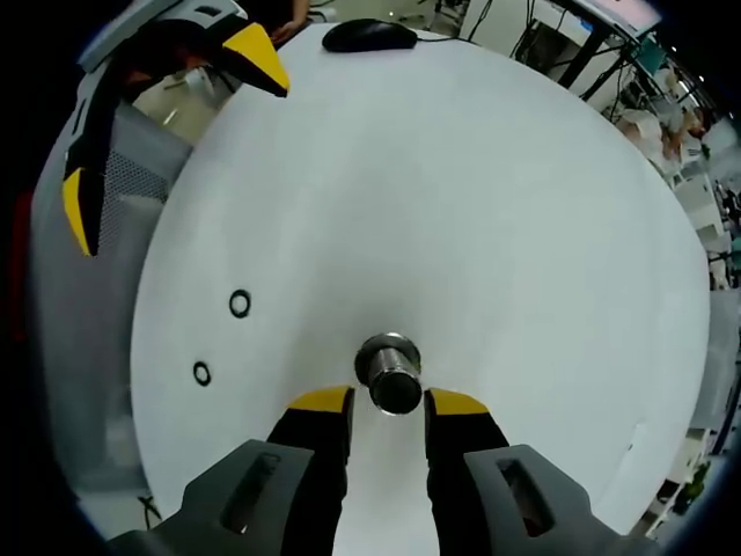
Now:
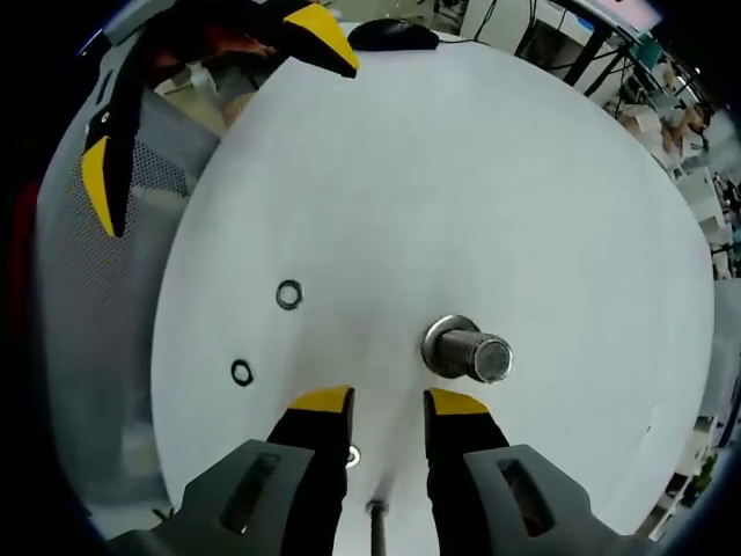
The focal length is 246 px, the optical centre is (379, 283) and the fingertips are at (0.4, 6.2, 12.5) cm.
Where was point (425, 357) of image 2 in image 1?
[357, 371]
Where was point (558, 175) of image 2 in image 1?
[547, 180]
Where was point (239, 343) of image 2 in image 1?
[201, 346]
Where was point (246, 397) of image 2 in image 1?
[205, 396]
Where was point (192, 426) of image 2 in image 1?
[165, 419]
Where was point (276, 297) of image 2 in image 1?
[229, 305]
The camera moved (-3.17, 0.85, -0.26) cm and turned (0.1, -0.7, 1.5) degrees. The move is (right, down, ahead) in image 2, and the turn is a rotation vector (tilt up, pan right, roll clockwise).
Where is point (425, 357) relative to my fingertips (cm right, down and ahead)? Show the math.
In image 1: (357, 371)
Lens distortion: small
Corrected for the turn = (357, 371) rotated by (-0.1, 0.7, -1.5) degrees = (362, 372)
Disparity in x = 362 - 425 = -63 px
Pixels from centre = 362 - 379 = -17 px
Depth = (focal length * move right - pixels from centre * move ahead) / disparity = (246 * (-3.17) - (-17) * (-0.26)) / (-63) = (-779.82 - 4.42) / (-63) = -784.24 / (-63) = 12.4 cm
Right of the camera ≈ 2.4 cm
Down from the camera ≈ 3.9 cm
From the fingertips = (right, down, depth) - fingertips = (2.4, 3.9, 12.4) - (0.4, 6.2, 12.5) = (2.0, -2.3, -0.1) cm
Between the fingers? no
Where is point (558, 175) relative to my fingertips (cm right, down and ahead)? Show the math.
In image 1: (547, 180)
Lens distortion: too large to triangulate
Depth by eye ≈ 16.7 cm
Right of the camera ≈ 16.7 cm
Down from the camera ≈ -10.1 cm
From the fingertips = (right, down, depth) - fingertips = (16.7, -10.1, 16.7) - (0.4, 6.2, 12.5) = (16.3, -16.3, 4.2) cm
Between the fingers? no
